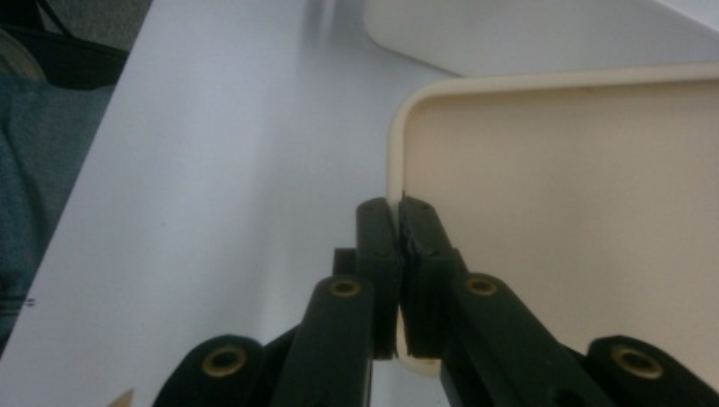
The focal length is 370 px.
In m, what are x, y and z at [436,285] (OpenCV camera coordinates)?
(0.016, 0.017, 0.075)

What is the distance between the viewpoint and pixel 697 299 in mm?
122

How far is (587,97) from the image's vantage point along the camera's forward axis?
0.117 m

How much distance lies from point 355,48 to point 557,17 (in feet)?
0.380

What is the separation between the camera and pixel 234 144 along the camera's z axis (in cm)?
18.8

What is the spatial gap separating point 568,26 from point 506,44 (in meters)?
0.033

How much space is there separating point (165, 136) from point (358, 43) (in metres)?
0.131

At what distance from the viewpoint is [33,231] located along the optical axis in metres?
0.218

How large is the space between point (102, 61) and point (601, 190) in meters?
0.426

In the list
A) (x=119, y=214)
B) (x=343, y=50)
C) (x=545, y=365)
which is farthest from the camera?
(x=343, y=50)

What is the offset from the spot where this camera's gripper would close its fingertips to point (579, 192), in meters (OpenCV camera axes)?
(0.065, -0.010, 0.010)

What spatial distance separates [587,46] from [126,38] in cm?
114.6

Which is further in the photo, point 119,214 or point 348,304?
point 119,214

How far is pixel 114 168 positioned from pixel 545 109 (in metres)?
0.180

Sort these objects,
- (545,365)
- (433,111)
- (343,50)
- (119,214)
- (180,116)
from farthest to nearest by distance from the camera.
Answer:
(343,50) > (180,116) > (119,214) > (433,111) > (545,365)

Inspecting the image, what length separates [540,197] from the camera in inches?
4.87

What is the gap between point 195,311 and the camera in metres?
0.159

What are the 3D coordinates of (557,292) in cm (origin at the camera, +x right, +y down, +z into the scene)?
(6.8, 3.1, 12.7)

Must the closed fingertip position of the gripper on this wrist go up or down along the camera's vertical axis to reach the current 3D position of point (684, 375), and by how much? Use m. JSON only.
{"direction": "down", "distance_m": 0.018}

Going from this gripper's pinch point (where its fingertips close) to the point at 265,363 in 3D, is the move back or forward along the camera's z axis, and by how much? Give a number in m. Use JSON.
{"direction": "back", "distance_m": 0.056}

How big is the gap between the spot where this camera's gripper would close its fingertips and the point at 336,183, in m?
0.091

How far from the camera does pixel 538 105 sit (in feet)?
0.390

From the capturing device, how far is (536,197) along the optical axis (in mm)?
124

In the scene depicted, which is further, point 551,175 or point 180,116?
point 180,116

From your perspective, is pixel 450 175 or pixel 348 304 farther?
pixel 450 175

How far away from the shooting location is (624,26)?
0.199 m

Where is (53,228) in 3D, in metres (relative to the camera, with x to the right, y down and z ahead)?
(-0.187, 0.015, 0.223)
